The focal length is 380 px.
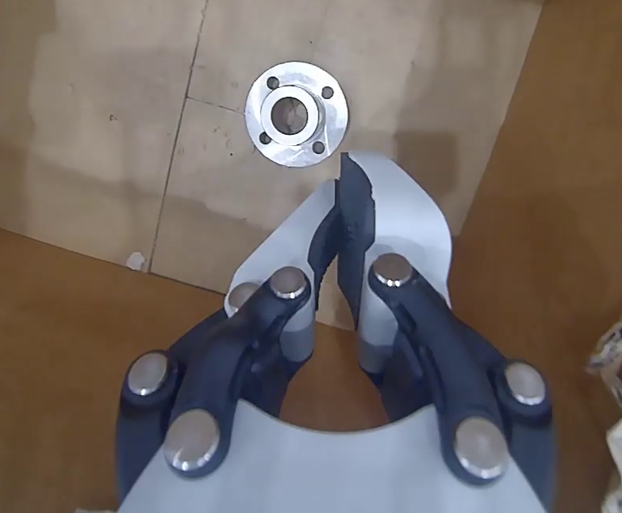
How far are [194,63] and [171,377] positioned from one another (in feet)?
0.58

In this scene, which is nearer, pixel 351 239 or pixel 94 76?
pixel 351 239

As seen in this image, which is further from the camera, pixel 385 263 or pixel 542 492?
pixel 385 263

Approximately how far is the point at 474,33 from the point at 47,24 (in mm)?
233

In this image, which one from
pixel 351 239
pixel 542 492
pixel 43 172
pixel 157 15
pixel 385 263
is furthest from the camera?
pixel 43 172

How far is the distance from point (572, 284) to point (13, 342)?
0.703 feet

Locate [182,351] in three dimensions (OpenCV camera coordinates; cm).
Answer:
(-2.6, 1.9, 8.4)

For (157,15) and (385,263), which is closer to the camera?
(385,263)

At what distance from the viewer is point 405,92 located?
191 millimetres

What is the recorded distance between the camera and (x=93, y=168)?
0.738 ft

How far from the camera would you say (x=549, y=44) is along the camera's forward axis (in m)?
0.16

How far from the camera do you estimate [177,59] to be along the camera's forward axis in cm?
19.7

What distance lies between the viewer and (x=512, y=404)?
68 mm

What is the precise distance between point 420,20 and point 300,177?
10.8 centimetres

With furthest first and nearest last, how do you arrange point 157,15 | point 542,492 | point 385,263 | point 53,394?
point 157,15
point 53,394
point 385,263
point 542,492

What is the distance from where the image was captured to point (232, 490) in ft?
0.20

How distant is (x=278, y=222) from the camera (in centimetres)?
22.7

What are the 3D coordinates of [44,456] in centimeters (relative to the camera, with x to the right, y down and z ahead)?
(-8.5, 6.3, 13.5)

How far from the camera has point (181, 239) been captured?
0.24 metres

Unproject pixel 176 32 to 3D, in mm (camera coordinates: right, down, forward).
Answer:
(-75, -119, 191)

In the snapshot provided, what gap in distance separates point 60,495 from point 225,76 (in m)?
0.18

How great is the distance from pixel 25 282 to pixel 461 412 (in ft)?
0.73

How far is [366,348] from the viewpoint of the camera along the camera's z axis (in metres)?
0.10
